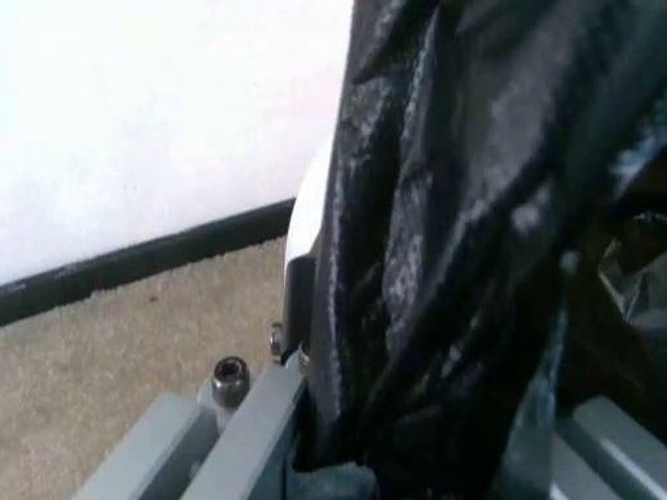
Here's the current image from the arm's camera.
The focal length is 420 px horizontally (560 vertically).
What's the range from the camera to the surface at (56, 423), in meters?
Roughly 0.48 meters
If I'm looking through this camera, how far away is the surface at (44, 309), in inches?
Roughly 21 inches
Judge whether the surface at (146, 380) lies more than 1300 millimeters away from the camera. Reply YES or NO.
NO
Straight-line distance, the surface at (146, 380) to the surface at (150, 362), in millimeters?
Roughly 19 millimeters
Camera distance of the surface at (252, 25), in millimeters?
Roughly 438 millimeters
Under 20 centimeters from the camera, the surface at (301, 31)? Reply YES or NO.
NO
